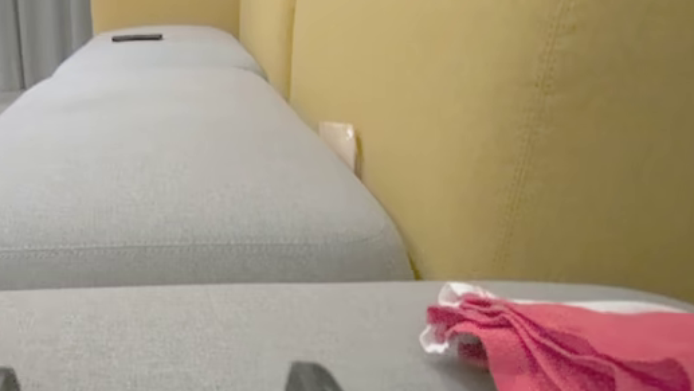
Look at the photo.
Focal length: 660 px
The vector from the yellow backrest located at [599, 39] to the point at [385, 301] has a length of 26.6 cm.
From the viewpoint of this photo, the point at [317, 321] is 39.1 cm away.
Comparing the yellow backrest located at [599, 39] with the point at [105, 18], the object at greater depth is the point at [105, 18].
The camera's distance to the point at [565, 262] comes out to 62.1 cm.
